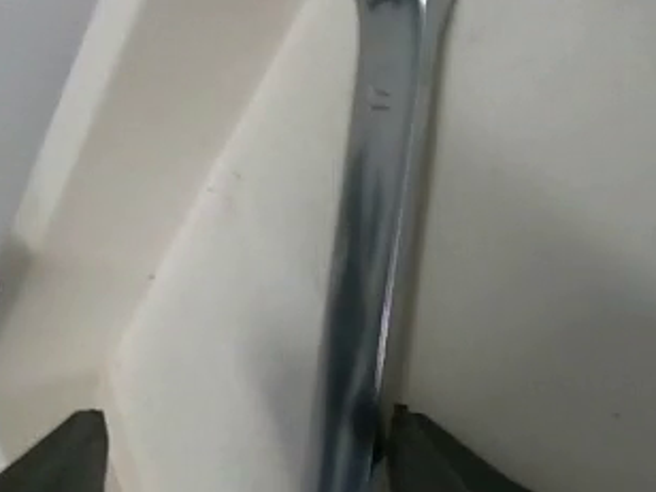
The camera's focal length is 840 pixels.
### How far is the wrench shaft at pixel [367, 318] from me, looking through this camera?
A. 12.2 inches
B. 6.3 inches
B

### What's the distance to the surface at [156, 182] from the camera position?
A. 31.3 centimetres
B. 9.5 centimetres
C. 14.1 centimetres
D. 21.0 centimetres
D

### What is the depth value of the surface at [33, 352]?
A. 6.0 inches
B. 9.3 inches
B

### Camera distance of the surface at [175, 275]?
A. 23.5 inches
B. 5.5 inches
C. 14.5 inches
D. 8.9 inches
D

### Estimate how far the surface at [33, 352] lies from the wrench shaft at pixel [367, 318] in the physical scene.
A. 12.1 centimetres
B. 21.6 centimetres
A

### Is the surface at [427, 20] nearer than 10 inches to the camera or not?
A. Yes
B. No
A

